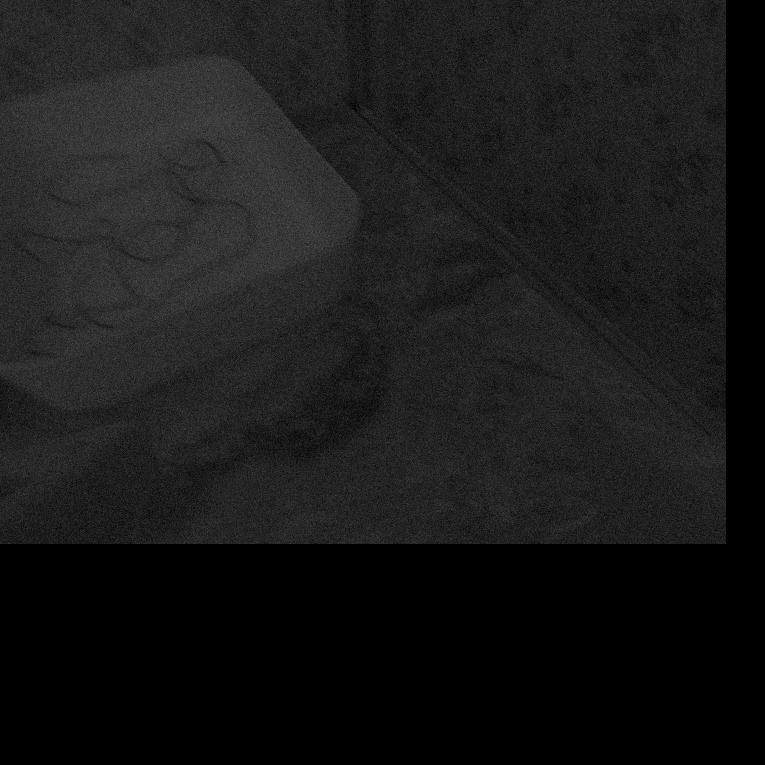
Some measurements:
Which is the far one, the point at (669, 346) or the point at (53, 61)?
That's the point at (53, 61).

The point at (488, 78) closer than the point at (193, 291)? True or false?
False

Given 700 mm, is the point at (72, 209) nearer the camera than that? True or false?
True

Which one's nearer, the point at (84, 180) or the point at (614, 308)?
The point at (614, 308) is closer to the camera.

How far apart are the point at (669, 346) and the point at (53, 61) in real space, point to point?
It's about 624 mm.

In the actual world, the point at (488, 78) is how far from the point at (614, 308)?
Just about 240 mm.

